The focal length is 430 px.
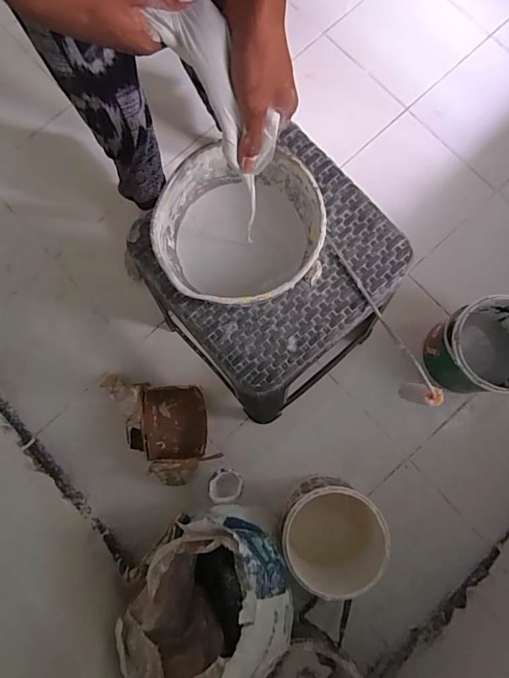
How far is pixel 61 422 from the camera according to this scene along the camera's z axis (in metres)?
0.993

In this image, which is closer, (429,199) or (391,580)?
(391,580)

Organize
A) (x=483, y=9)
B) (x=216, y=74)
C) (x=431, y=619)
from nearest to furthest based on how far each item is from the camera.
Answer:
(x=216, y=74)
(x=431, y=619)
(x=483, y=9)

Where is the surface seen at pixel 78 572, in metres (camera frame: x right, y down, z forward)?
(-0.318, 0.422, 0.769)

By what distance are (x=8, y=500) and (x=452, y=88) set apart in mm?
1380

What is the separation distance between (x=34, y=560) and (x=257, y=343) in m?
0.549

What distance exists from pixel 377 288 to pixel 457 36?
104.3cm

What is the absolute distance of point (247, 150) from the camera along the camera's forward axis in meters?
0.404

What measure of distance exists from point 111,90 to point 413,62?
2.754ft

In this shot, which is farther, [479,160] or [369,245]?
[479,160]

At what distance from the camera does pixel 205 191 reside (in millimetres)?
546

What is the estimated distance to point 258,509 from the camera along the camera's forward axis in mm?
907

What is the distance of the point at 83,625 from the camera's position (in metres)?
0.677

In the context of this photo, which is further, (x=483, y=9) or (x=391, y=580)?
(x=483, y=9)

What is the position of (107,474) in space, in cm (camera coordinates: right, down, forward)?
(-34.0, 31.4, 99.0)

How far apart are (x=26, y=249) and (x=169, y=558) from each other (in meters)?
0.841

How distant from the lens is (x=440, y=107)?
1093 millimetres

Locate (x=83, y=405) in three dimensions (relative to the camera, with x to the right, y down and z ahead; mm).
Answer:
(-407, 159, 1018)

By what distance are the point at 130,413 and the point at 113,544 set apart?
29.6cm

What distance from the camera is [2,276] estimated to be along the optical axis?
3.527 feet

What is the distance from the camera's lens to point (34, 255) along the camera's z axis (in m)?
1.071

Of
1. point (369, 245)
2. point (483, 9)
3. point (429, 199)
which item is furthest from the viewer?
point (483, 9)

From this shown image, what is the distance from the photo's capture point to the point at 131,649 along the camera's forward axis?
650mm
